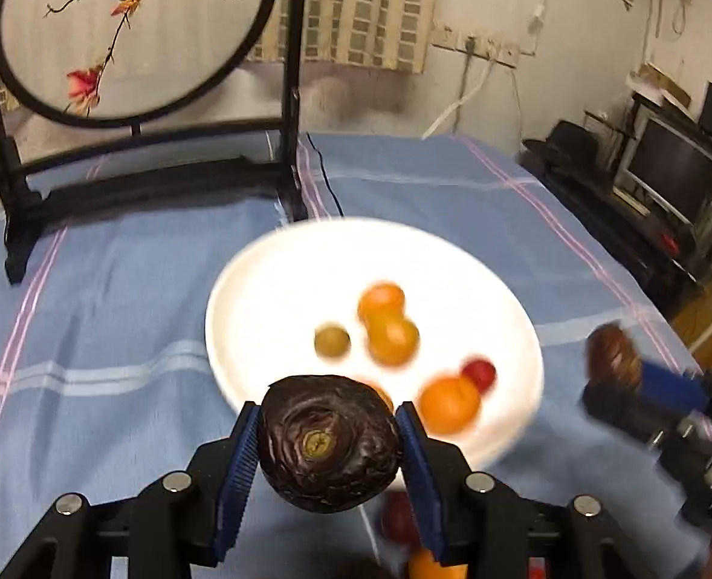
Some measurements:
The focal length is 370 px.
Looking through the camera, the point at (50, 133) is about 74cm away.
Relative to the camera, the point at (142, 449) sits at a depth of 19cm.
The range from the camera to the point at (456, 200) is 51cm.
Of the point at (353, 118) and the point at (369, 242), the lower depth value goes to the point at (369, 242).
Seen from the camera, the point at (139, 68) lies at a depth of 27cm.
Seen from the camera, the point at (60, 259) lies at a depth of 30cm.
